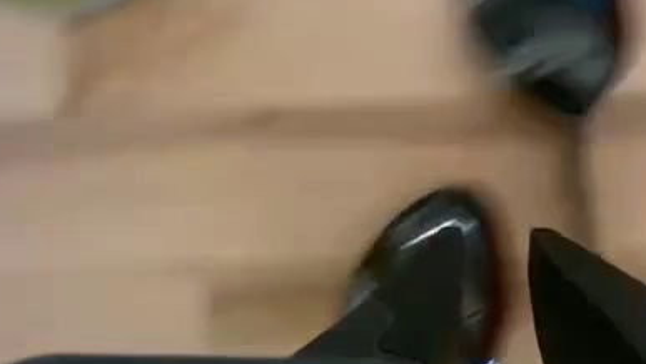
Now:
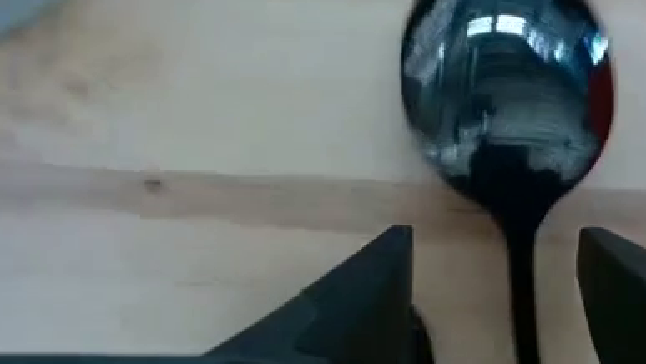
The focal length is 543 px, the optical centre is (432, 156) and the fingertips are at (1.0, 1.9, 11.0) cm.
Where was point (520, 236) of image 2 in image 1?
[566, 136]
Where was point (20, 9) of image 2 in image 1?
out of view
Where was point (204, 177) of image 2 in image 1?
[302, 109]
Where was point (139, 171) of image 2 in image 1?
[248, 108]
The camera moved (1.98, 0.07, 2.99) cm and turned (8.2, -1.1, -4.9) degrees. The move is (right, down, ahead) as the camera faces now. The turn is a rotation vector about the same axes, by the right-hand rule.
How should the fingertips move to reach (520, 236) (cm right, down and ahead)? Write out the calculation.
Match in image 1: (566, 136)
Lens distortion: small
Corrected for the turn = (566, 136) rotated by (-8.2, 1.1, 4.9) degrees = (576, 226)
Shift in x = 576 - 520 = 56 px
Pixels from centre = 576 - 432 = 144 px
Depth = (focal length × move right - pixels from centre × move ahead) / shift = (543 × 1.98 - 144 × 2.99) / 56 = (1075.14 - 430.56) / 56 = 644.58 / 56 = 11.5 cm
Right of the camera = (x - centre x) × depth / focal length = (520 - 432) × 11.5 / 543 = 1.9 cm
Down from the camera = (y - centre y) × depth / focal length = (236 - 156) × 11.5 / 543 = 1.7 cm
Offset = (right, down, depth) - fingertips = (1.9, 1.7, 11.5) - (1.0, 1.9, 11.0) = (0.9, -0.2, 0.5) cm
Between the fingers? maybe
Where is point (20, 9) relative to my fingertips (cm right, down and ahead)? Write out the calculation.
Match in image 1: out of view, so can't triangulate
Estimated depth ≈ 12.1 cm
Right of the camera = (x - centre x) × depth / focal length = (20 - 432) × 12.1 / 543 = -9.2 cm
Down from the camera = (y - centre y) × depth / focal length = (9 - 156) × 12.1 / 543 = -3.3 cm
Offset = (right, down, depth) - fingertips = (-9.2, -3.3, 12.1) - (1.0, 1.9, 11.0) = (-10.2, -5.2, 1.1) cm
Between the fingers? no
